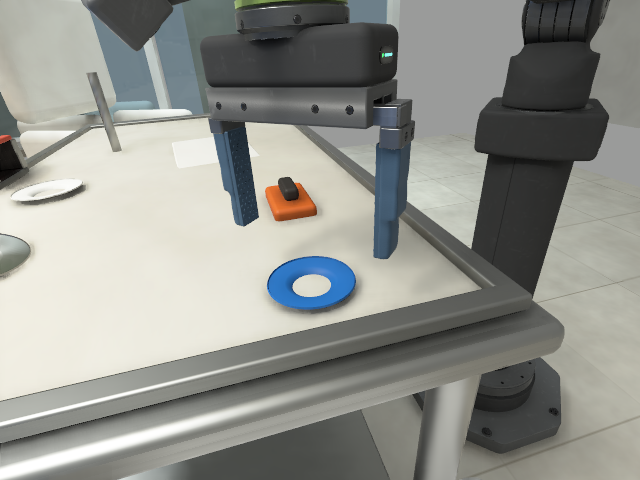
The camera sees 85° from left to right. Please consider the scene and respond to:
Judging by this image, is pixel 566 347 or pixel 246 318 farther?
pixel 566 347

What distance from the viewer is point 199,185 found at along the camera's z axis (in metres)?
0.52

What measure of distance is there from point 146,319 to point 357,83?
21.9 cm

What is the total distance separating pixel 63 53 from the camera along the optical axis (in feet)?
5.88

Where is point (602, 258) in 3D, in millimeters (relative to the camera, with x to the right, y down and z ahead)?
(1387, 91, 1718)

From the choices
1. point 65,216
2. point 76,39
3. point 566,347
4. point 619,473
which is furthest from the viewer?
point 76,39

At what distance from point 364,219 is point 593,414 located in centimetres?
111.5

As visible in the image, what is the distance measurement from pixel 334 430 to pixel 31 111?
6.539ft

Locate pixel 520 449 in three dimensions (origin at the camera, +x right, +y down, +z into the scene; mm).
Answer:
(542, 566, 945)

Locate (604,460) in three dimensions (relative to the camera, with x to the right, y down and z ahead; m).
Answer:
(0.740, 0.574, 0.910)

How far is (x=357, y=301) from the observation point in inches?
10.44

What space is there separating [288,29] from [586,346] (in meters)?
1.52

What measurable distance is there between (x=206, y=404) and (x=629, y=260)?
7.076 feet

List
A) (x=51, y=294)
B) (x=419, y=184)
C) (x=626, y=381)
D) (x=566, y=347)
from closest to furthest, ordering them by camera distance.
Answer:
(x=51, y=294)
(x=626, y=381)
(x=566, y=347)
(x=419, y=184)

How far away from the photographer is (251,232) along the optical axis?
1.232 ft

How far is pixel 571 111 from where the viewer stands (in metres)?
0.65

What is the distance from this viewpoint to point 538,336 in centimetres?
24.2

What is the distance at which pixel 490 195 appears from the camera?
0.81 meters

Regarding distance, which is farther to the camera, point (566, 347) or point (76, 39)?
point (76, 39)

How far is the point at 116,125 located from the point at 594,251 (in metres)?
2.16

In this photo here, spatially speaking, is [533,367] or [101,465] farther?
[533,367]

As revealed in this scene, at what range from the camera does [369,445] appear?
617 mm

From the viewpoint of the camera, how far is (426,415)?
33.9 centimetres
